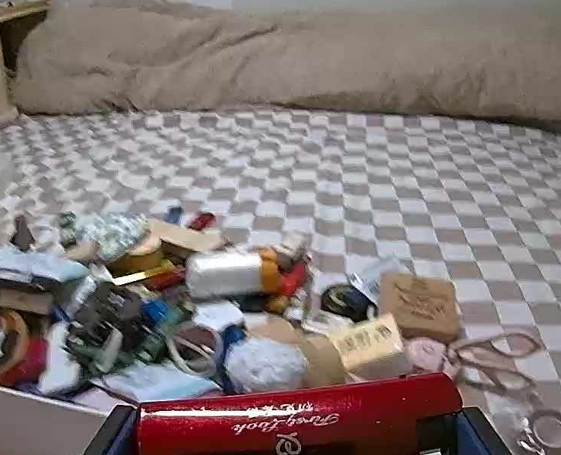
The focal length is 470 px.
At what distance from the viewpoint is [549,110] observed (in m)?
0.892

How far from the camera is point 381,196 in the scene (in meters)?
0.681

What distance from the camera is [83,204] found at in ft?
2.309

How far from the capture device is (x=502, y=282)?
0.490m

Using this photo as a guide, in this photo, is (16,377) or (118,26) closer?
(16,377)

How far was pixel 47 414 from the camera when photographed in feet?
0.718

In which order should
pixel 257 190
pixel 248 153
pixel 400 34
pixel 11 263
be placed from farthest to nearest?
pixel 400 34
pixel 248 153
pixel 257 190
pixel 11 263

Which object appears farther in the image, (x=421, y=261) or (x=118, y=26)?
(x=118, y=26)

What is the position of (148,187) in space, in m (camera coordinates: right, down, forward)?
(-0.211, -0.068, 0.732)

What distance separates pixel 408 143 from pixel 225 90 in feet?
1.475

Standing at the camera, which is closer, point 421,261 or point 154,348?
point 154,348

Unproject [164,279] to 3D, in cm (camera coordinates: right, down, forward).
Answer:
(-12.7, 5.5, 50.2)

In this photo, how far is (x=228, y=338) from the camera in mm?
404

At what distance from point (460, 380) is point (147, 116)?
908mm

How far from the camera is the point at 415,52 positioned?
3.193 ft

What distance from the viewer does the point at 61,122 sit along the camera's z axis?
1059 millimetres

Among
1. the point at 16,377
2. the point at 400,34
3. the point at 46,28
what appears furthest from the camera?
the point at 46,28

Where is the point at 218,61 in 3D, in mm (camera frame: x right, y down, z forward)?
(-150, -404, 1080)

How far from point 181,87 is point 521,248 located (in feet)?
2.744

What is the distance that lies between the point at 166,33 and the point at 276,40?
0.276 metres

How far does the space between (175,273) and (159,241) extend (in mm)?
47

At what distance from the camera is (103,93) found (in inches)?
42.36

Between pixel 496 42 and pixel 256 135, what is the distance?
0.591 meters
